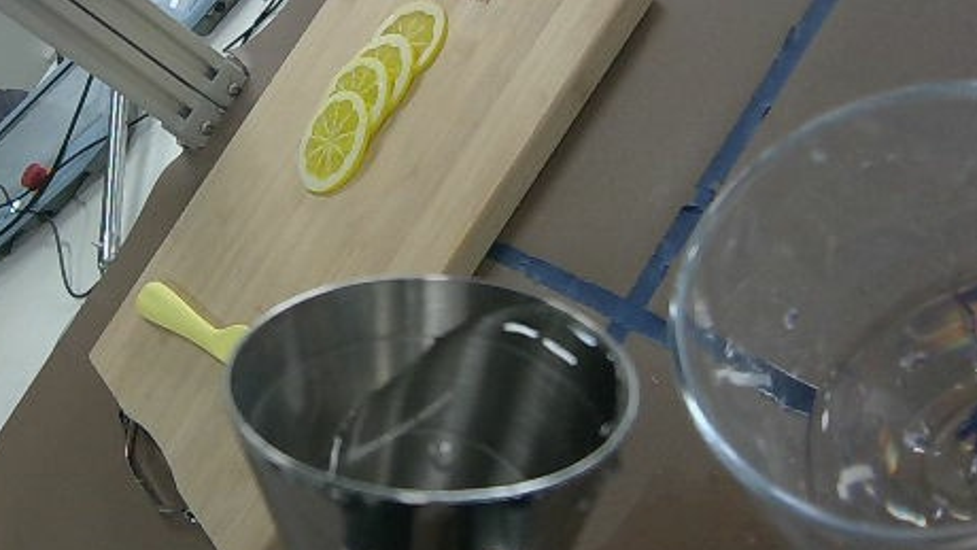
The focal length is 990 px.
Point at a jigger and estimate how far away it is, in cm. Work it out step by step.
Location: (427, 538)
Edges: (258, 476), (602, 476)
Span in the image = 602 − 258 = 344 px
Physical span ≈ 5.3 cm
Distance from the camera = focal length × physical span ÷ span in the image = 990 × 5.3 ÷ 344 = 15.3 cm
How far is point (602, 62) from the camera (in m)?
0.46
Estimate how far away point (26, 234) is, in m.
1.09
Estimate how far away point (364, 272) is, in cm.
48.4
